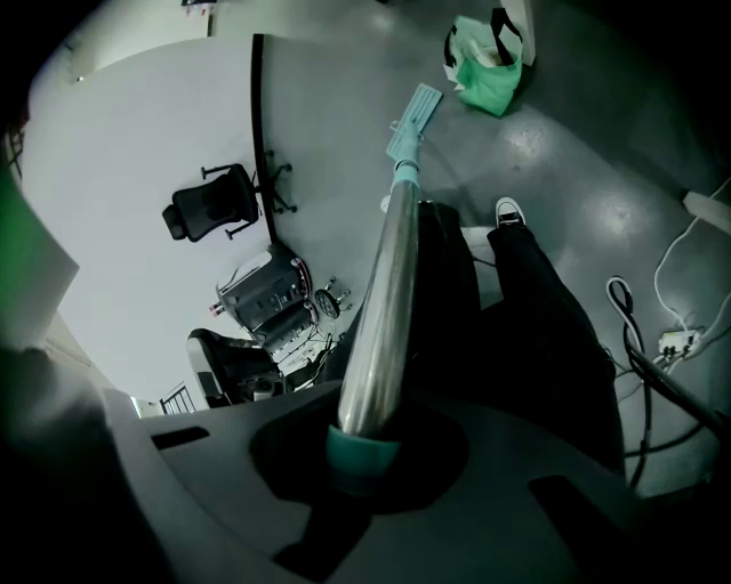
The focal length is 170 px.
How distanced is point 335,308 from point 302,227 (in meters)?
0.87

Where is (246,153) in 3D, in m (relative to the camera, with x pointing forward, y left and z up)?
(1.218, 1.180, 1.399)

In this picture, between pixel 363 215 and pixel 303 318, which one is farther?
pixel 303 318

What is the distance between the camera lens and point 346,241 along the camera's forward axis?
4.149 feet

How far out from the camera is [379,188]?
833 mm

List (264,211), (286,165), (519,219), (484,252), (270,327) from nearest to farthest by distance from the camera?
1. (519,219)
2. (484,252)
3. (286,165)
4. (264,211)
5. (270,327)

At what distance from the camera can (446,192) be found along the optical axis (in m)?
0.63

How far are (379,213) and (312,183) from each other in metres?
0.66

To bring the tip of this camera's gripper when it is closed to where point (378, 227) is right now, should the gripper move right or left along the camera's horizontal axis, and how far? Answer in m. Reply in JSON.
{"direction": "right", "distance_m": 0.086}

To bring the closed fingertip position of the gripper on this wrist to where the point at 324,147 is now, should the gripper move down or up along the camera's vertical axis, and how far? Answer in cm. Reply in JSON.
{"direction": "up", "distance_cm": 98.6}

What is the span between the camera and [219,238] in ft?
5.09

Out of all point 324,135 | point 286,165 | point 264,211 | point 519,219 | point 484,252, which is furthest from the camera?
point 264,211

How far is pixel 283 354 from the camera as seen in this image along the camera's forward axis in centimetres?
260.1

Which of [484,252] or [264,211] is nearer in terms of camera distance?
[484,252]

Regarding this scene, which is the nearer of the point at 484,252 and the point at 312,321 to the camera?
the point at 484,252

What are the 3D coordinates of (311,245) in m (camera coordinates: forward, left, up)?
(1.671, 0.549, 0.493)

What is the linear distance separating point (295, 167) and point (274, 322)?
2.07 m

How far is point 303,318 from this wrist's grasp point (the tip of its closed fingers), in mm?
2789

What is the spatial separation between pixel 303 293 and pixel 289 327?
2.304 feet

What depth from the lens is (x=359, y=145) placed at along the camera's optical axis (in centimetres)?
75.0

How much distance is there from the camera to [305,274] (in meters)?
2.04

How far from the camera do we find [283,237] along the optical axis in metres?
2.04

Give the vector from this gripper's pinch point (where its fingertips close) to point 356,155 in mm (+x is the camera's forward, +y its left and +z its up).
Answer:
(689, 39, 814)

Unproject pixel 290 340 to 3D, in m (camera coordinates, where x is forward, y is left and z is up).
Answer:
(2.693, 1.243, -0.769)

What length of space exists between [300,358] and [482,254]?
281.9 cm

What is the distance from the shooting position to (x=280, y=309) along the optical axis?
2.10 metres

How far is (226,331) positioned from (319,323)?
61.40 inches
